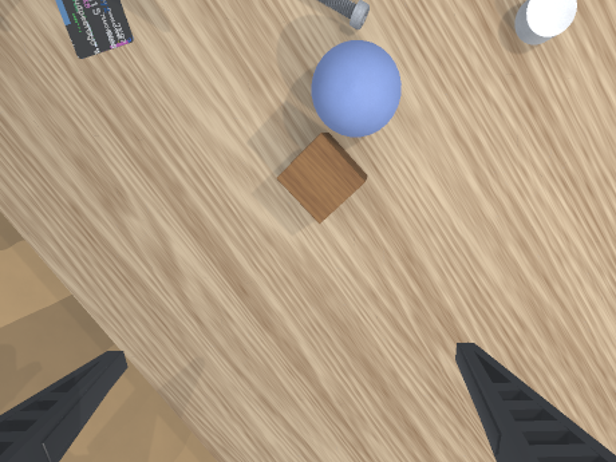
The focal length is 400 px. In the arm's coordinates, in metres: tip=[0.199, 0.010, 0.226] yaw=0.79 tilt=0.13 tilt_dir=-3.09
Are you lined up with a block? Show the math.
Block: at (322, 177)
Spot straight below the gripper: (352, 207)
Gap right in the image ≈ -0.019 m
Gap up in the image ≈ 0.032 m
Image right, in the arm's axes = (cos(yaw), sin(yaw)) = (cos(0.79), sin(0.79)) = (0.704, 0.710)
Image up, in the arm's axes = (-sin(yaw), cos(yaw)) = (-0.710, 0.704)
Move = gap right × image right + gap up × image up = -0.019 × (0.704, 0.710) + 0.032 × (-0.710, 0.704) = (-0.036, 0.009) m
New position = tip + move = (0.199, 0.010) + (-0.036, 0.009) = (0.163, 0.019) m
Length of the move = √((-0.036)² + 0.009²) = 0.037 m
Lined up (within 0.02 m)? 0.037 ≥ 0.02, so no
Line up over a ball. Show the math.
Ball: at (356, 89)
Spot straight below the gripper: (352, 207)
Gap right in the image ≈ 0.010 m
Gap up in the image ≈ 0.091 m
Image right, in the arm's axes = (cos(yaw), sin(yaw)) = (cos(0.79), sin(0.79)) = (0.704, 0.710)
Image up, in the arm's axes = (-sin(yaw), cos(yaw)) = (-0.710, 0.704)
Move = gap right × image right + gap up × image up = 0.010 × (0.704, 0.710) + 0.091 × (-0.710, 0.704) = (-0.058, 0.071) m
New position = tip + move = (0.199, 0.010) + (-0.058, 0.071) = (0.141, 0.081) m
Length of the move = √((-0.058)² + 0.071²) = 0.092 m
Lined up to begin with (within 0.02 m)? 0.092 ≥ 0.02, so no
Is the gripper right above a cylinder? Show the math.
Cylinder: at (544, 19)
Spot straight below the gripper: (352, 207)
Gap right in the image ≈ 0.138 m
Gap up in the image ≈ 0.135 m
Image right, in the arm's axes = (cos(yaw), sin(yaw)) = (cos(0.79), sin(0.79)) = (0.704, 0.710)
Image up, in the arm's axes = (-sin(yaw), cos(yaw)) = (-0.710, 0.704)
Move = gap right × image right + gap up × image up = 0.138 × (0.704, 0.710) + 0.135 × (-0.710, 0.704) = (0.001, 0.193) m
New position = tip + move = (0.199, 0.010) + (0.001, 0.193) = (0.200, 0.203) m
Length of the move = √(0.001² + 0.193²) = 0.193 m
Lined up (within 0.02 m)? 0.193 ≥ 0.02, so no
